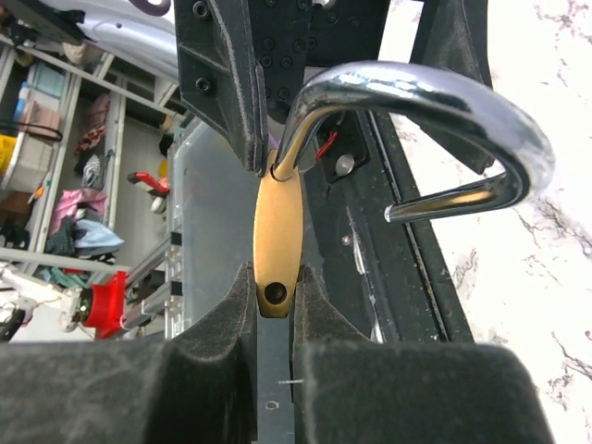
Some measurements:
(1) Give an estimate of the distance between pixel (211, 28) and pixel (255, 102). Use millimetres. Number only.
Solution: 61
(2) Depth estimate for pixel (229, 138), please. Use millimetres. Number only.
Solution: 140
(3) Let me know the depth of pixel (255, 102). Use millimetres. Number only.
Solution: 117
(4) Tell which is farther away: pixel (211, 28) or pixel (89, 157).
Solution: pixel (89, 157)
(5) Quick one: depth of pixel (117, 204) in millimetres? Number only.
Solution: 2274
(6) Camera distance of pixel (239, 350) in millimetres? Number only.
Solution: 67
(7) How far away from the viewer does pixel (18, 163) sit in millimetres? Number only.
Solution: 1819
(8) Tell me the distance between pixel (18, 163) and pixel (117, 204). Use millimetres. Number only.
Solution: 567
